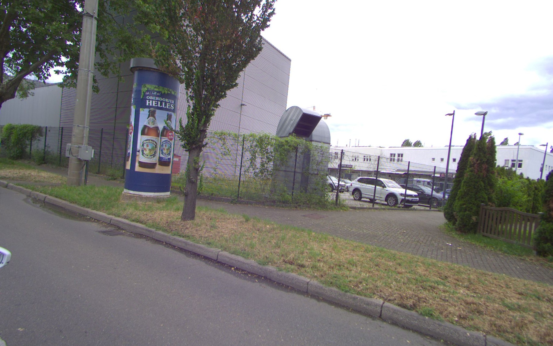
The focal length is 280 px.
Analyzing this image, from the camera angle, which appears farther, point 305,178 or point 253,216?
point 305,178

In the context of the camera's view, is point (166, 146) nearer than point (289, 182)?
Yes

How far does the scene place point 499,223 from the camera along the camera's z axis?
8.65 metres

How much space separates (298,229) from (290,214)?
10.1 ft

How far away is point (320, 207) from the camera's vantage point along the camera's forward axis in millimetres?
12515

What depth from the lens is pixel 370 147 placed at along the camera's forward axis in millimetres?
78416

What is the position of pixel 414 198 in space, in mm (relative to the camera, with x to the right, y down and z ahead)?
(8045, 1018, 16719)

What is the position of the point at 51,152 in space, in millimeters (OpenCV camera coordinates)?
(-15889, -1939, 19919)

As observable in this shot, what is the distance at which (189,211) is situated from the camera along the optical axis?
6425mm

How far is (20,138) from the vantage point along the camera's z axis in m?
22.0

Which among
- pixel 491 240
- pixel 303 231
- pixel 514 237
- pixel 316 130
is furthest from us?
pixel 316 130

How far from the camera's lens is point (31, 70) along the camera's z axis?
1387 centimetres

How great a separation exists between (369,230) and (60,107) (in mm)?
30069

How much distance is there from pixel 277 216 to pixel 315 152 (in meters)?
3.62

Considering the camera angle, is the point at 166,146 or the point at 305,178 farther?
the point at 305,178

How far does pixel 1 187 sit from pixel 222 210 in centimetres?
877

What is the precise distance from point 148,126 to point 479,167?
10.8 meters

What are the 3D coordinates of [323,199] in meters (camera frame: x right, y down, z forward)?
(2.09, 0.82, 12.95)

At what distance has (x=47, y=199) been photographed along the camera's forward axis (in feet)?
28.3

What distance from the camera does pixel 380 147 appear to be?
7985 cm

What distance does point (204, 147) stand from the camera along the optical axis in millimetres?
6557

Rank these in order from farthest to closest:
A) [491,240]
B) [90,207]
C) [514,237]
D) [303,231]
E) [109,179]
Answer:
[109,179], [514,237], [491,240], [90,207], [303,231]

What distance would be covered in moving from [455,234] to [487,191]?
5.66 feet
